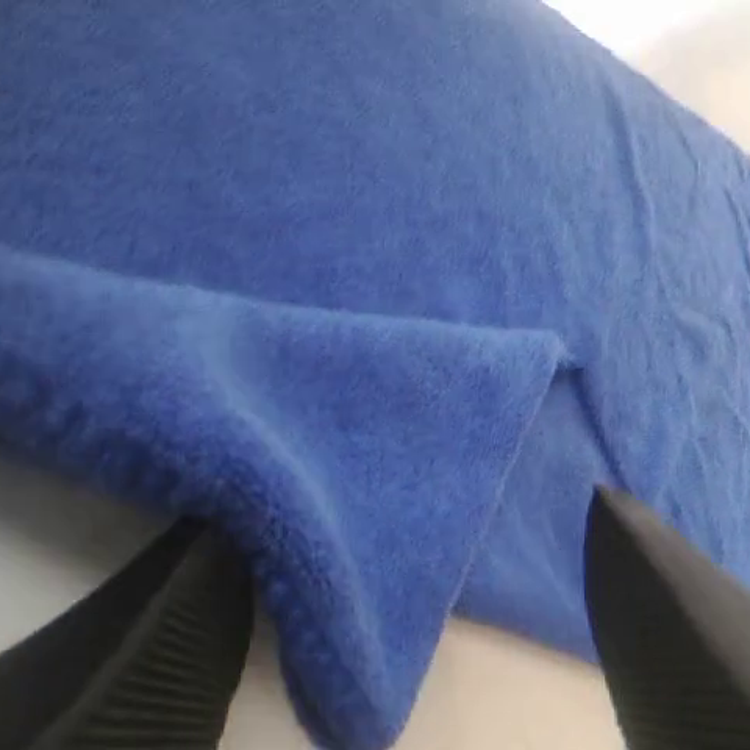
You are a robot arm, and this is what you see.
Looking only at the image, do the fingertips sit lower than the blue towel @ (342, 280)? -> Yes.
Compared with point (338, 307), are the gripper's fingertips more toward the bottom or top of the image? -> Bottom.
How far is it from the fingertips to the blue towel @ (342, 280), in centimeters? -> 7.3 cm.
